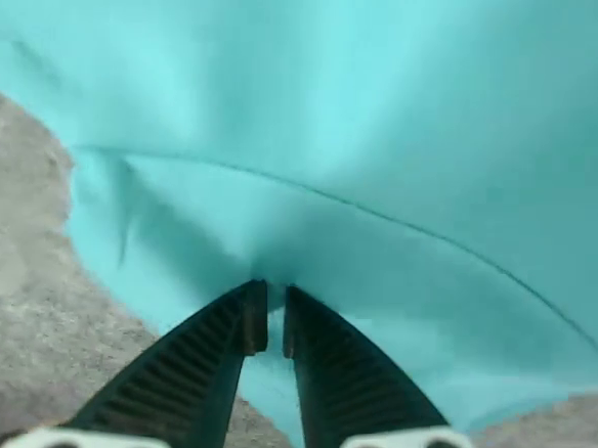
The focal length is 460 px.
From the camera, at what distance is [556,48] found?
87 mm

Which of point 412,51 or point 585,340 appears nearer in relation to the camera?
point 412,51

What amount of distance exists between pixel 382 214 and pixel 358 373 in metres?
0.037

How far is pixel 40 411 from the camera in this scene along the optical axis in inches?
6.93

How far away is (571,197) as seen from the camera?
0.341 ft

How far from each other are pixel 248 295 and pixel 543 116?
7.8 centimetres

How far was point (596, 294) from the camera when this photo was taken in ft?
0.388

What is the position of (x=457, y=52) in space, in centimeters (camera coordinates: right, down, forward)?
(3.1, -3.3, 9.0)

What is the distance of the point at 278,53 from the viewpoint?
9.3 centimetres

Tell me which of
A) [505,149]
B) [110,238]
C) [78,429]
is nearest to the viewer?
[78,429]

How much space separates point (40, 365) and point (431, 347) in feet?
0.423

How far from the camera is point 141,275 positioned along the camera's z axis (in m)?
0.125

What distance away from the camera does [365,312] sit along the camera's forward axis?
125mm

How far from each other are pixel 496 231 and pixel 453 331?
3.1 centimetres

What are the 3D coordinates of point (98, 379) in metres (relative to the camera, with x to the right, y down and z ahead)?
(-0.069, 0.054, 0.160)

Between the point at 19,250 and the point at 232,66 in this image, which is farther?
the point at 19,250

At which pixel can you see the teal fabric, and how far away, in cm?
[372, 128], 10.0 cm

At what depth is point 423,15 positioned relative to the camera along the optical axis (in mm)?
87
